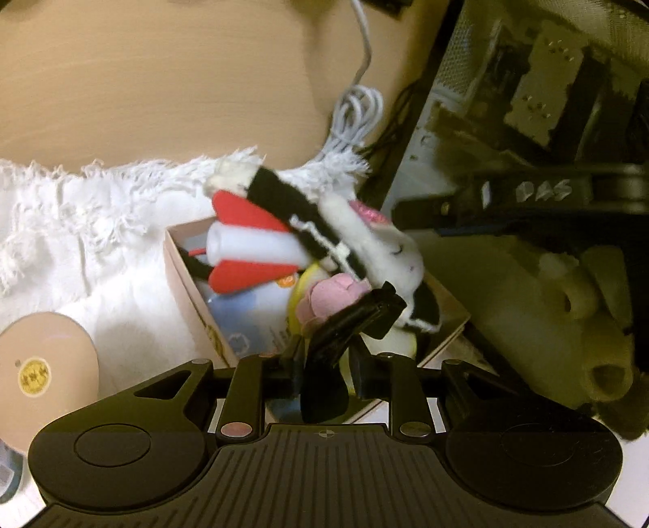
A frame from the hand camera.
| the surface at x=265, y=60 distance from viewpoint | 9.5in |
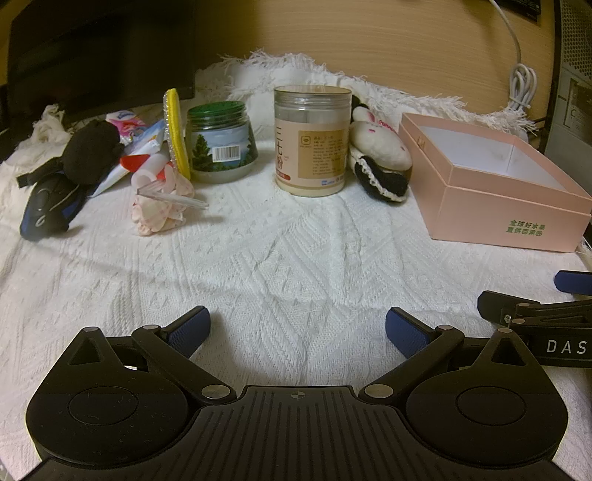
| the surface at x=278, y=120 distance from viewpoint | 9.3in |
